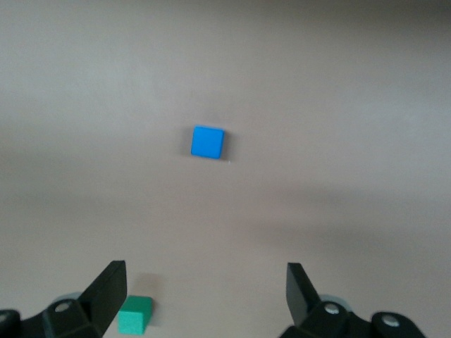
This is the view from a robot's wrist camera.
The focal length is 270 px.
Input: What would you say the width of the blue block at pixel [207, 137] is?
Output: 51 mm
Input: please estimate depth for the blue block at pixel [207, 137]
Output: 471 mm
